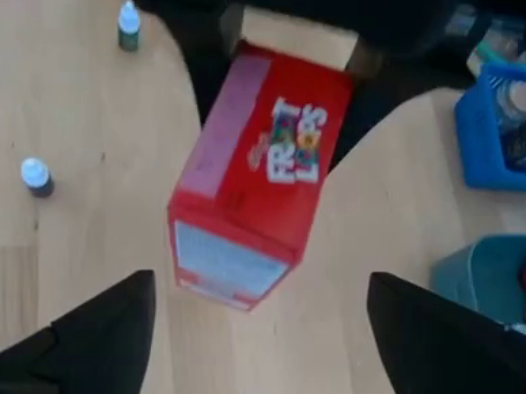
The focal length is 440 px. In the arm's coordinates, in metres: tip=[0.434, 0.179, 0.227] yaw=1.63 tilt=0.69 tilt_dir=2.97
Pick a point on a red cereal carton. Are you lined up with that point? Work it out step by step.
Red cereal carton: pixel (243, 203)
Where the gripper would land, going straight down: (180, 335)
Error right in the picture ≈ -0.002 m
Error up in the picture ≈ 0.027 m
Picture right, in the arm's axes = (cos(yaw), sin(yaw)) = (cos(1.63), sin(1.63)) = (-0.059, 0.998)
Picture up, in the arm's axes = (-sin(yaw), cos(yaw)) = (-0.998, -0.059)
Move = error right × picture right + error up × picture up = -0.002 × (-0.059, 0.998) + 0.027 × (-0.998, -0.059) = (-0.027, -0.004) m
New position = tip + move = (0.434, 0.179) + (-0.027, -0.004) = (0.407, 0.175) m
Distance to move = √((-0.027)² + (-0.004)²) = 0.027 m
Lined up (within 0.02 m)? 0.027 ≥ 0.02, so no
